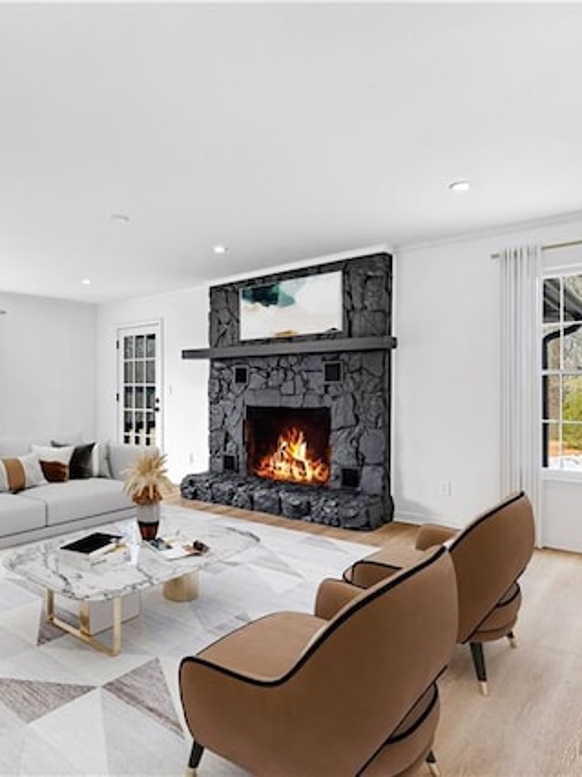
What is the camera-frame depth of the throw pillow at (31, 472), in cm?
483.2
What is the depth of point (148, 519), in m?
3.273
